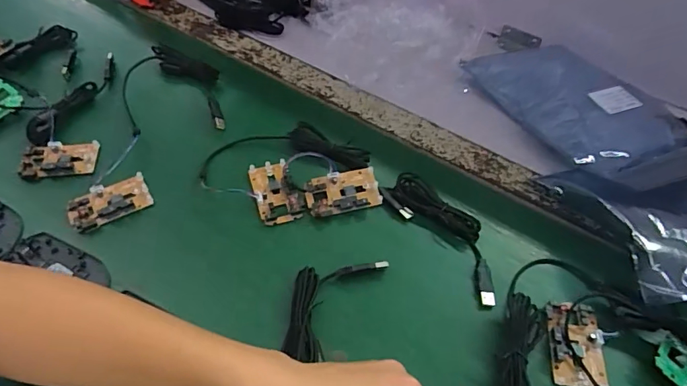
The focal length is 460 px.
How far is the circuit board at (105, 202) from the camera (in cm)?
47.7
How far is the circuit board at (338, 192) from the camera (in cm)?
49.2
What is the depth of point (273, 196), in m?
0.490
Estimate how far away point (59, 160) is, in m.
0.505
